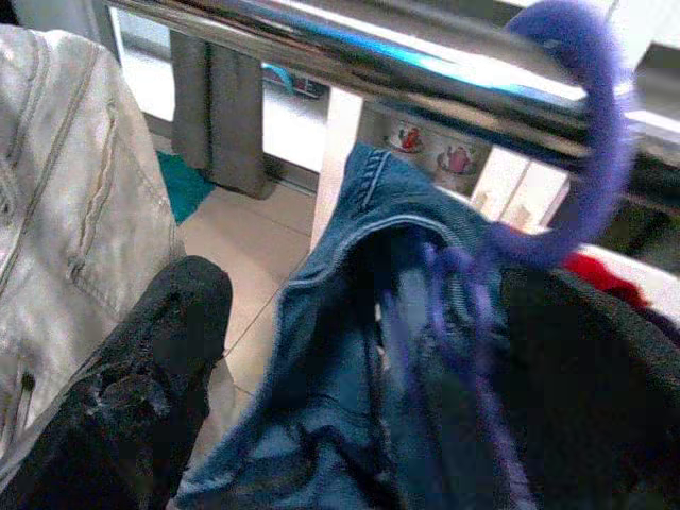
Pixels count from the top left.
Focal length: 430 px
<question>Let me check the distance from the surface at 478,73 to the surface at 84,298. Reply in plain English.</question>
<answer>31.8 cm or so.</answer>
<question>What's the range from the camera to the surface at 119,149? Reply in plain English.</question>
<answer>Looks like 33.7 cm.</answer>
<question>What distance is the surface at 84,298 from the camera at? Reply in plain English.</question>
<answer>Somewhere near 31.1 cm.</answer>
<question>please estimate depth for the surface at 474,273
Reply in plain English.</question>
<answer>It's about 10.9 cm away.</answer>
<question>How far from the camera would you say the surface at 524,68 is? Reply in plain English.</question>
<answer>8.4 cm, roughly.</answer>
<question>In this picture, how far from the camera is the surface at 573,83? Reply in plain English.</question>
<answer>Estimated at 7.9 cm.</answer>
